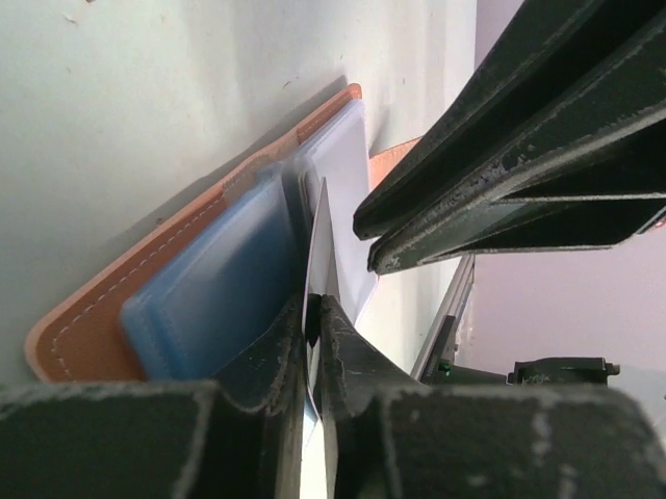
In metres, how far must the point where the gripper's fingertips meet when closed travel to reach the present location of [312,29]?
0.097

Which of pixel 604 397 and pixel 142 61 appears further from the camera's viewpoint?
pixel 142 61

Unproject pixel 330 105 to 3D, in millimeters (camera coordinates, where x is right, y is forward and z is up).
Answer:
(-1, 166, 53)

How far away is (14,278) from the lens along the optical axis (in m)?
0.072

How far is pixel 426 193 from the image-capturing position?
0.413 feet

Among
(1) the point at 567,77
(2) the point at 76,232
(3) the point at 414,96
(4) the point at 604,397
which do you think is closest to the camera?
(4) the point at 604,397

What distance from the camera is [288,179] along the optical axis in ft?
0.439

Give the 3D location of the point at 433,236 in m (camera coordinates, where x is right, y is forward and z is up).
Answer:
(0.026, 0.119, 0.003)

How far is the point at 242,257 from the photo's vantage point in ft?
0.373

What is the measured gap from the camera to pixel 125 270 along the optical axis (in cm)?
8.8

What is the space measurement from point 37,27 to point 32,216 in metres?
0.032

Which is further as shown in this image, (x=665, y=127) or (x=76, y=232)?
(x=665, y=127)

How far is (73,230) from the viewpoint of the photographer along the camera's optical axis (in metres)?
0.081

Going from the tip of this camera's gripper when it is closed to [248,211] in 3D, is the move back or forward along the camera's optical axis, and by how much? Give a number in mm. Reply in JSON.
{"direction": "back", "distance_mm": 35}

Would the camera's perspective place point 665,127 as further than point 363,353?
Yes

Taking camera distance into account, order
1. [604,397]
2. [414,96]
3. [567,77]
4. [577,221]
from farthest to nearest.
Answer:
[414,96]
[577,221]
[567,77]
[604,397]

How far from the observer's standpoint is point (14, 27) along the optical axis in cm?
6.9

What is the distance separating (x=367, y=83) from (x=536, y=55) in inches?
4.64

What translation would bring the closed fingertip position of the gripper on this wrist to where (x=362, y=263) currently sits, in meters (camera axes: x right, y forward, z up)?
(0.020, 0.045, 0.012)

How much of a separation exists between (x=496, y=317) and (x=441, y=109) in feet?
1.450

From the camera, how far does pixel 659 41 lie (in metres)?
0.090

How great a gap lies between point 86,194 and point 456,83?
417mm

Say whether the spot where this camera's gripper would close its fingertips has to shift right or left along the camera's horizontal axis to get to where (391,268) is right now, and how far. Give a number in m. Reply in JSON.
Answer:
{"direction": "right", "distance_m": 0.024}

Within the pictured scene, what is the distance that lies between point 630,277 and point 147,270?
0.684 m

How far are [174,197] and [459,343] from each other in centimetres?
50.1

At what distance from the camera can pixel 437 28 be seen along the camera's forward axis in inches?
13.47

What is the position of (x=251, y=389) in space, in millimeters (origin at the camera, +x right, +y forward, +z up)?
(-14, 73, -23)
